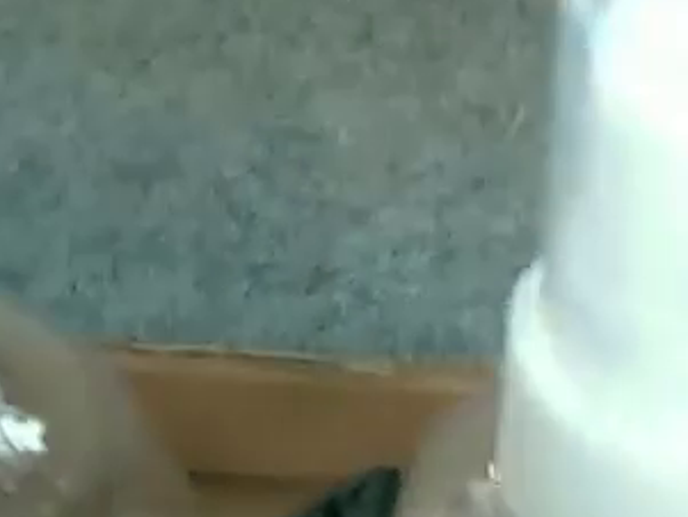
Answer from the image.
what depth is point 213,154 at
23.5 centimetres
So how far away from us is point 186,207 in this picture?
22.8 centimetres
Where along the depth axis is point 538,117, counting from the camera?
23.2 centimetres
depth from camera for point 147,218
22.8 centimetres
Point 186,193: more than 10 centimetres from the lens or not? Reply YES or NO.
YES
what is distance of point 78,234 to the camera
22.7 centimetres
